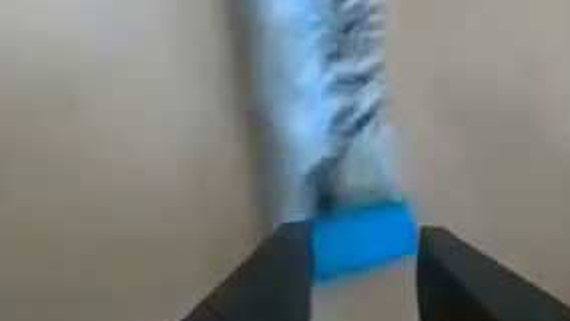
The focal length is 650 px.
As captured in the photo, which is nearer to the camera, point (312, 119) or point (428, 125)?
point (312, 119)

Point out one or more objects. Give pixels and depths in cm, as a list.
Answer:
- blue bar (316, 55): 13.0 cm

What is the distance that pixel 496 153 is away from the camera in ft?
0.527

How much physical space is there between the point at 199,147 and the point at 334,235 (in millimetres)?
33

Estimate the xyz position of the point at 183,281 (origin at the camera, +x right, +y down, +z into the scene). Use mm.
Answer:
(-20, 24, 133)

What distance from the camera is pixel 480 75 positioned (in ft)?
0.518

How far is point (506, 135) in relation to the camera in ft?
0.531

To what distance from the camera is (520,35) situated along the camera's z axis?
16.2 centimetres

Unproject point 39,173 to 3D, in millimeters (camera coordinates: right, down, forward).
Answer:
(-45, 2, 122)

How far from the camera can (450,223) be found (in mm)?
157

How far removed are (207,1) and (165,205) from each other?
0.042 meters

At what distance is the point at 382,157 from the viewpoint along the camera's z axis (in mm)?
139

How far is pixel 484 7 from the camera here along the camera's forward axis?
157 mm

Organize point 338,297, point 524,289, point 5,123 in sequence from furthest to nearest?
point 338,297
point 5,123
point 524,289

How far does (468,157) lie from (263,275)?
0.090m

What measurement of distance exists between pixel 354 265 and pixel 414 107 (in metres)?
0.041

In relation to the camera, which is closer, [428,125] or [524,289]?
[524,289]

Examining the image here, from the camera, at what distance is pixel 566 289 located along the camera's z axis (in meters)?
0.172
